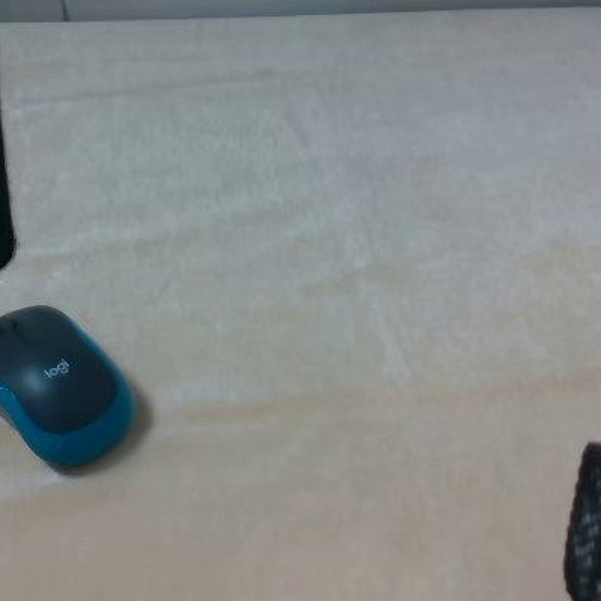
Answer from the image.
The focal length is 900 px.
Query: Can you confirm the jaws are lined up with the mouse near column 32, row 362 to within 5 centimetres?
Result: no
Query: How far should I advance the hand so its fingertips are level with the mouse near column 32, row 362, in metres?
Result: 0.261
